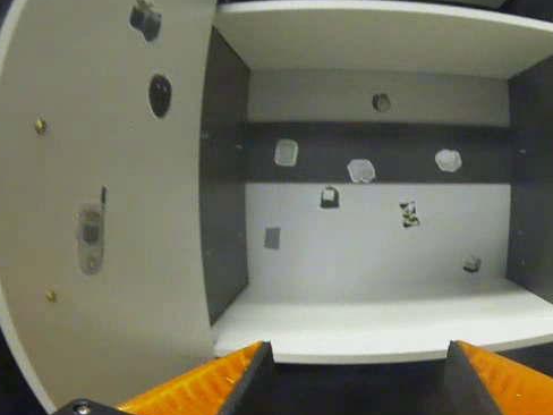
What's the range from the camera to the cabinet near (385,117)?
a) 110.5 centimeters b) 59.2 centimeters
b) 59.2 centimeters
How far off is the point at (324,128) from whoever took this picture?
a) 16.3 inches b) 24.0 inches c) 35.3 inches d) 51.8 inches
b) 24.0 inches
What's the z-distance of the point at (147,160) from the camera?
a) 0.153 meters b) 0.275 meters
b) 0.275 meters
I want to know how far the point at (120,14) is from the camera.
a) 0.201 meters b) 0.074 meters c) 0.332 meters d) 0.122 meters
a) 0.201 meters
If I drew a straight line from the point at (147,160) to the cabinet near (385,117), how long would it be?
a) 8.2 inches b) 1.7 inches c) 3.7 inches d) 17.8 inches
d) 17.8 inches
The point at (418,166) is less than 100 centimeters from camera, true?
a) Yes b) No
a) Yes
